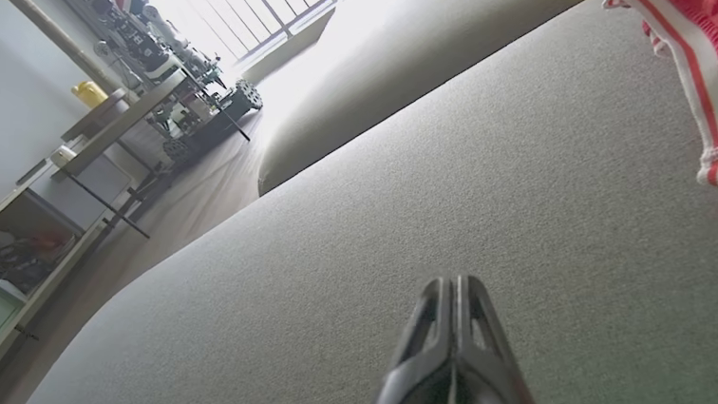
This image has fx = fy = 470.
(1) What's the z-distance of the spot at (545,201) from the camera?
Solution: roughly 0.22 metres
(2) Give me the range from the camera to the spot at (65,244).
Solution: roughly 2.57 metres
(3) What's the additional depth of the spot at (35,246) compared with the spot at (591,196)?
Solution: roughly 2.33 metres
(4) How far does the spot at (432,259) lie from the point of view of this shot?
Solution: roughly 0.25 metres
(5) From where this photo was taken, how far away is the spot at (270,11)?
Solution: roughly 3.69 metres
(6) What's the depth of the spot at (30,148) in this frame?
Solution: roughly 2.94 metres
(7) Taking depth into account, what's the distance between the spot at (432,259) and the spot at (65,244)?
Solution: roughly 2.74 metres
